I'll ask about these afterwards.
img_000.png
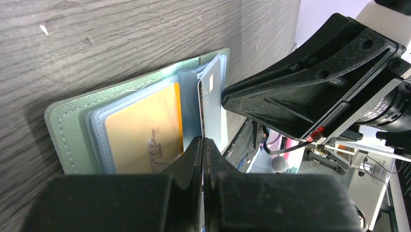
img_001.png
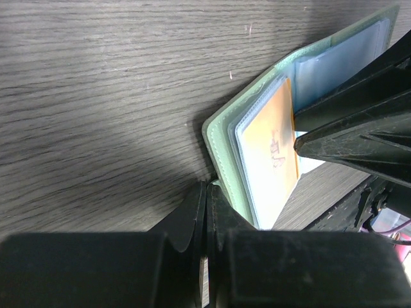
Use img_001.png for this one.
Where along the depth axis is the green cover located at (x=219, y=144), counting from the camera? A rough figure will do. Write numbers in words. Five inches.
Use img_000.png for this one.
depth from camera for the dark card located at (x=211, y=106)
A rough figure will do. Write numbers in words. Six inches.
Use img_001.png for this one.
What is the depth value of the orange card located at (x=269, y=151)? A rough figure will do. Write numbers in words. Six inches.
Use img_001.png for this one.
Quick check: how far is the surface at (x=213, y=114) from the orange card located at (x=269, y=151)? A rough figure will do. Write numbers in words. Two inches.
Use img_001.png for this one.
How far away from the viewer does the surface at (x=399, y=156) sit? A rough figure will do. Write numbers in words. Six inches.
